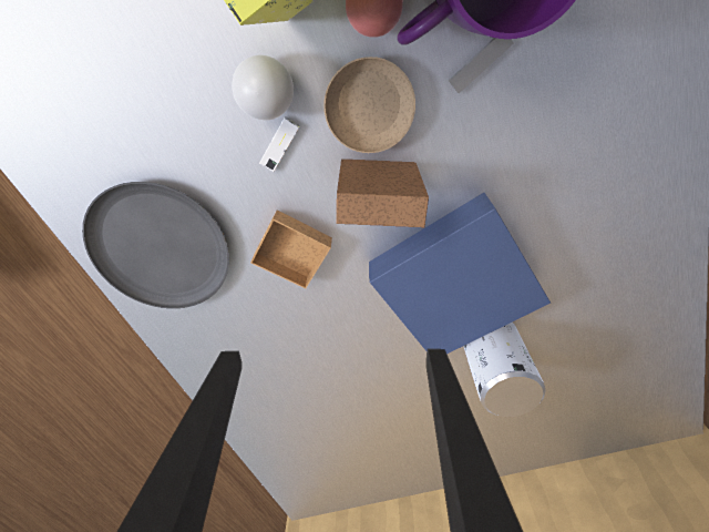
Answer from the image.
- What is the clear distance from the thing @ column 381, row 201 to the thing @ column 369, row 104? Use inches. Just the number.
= 0.5
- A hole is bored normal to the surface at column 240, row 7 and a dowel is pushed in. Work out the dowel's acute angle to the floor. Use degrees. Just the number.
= 90
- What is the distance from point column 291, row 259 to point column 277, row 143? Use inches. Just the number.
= 5.7
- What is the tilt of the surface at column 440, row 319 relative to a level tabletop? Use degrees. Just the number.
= 0
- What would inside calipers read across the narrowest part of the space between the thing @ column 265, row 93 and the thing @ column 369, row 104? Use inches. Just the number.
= 1.2
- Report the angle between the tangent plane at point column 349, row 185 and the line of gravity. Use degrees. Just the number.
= 0
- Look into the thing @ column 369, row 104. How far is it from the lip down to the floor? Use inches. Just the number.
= 0.7
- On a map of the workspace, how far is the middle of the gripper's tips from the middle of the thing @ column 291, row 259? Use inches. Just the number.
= 6.4
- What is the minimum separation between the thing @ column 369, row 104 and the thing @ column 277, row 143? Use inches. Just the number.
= 1.2
